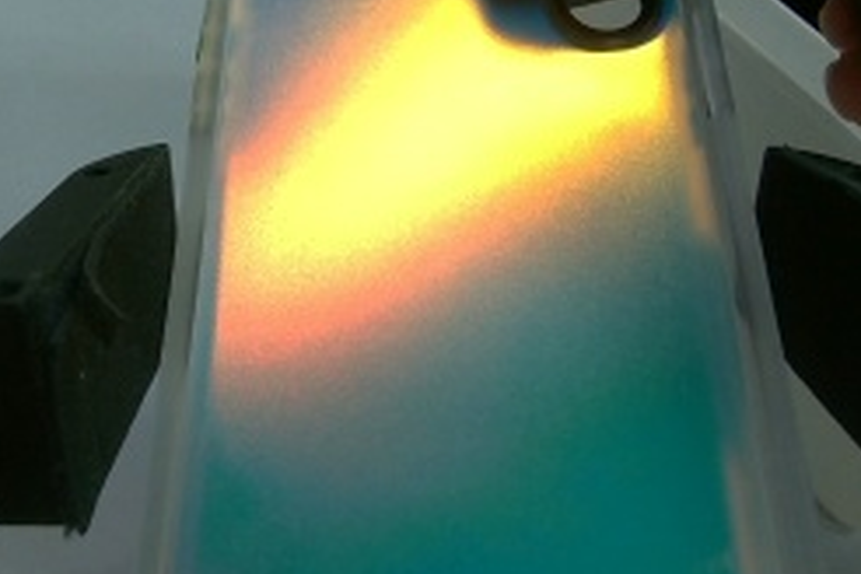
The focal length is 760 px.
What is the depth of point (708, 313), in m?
0.080
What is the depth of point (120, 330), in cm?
7.6
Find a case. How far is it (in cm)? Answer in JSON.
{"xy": [474, 418], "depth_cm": 7.6}
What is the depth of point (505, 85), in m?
0.096
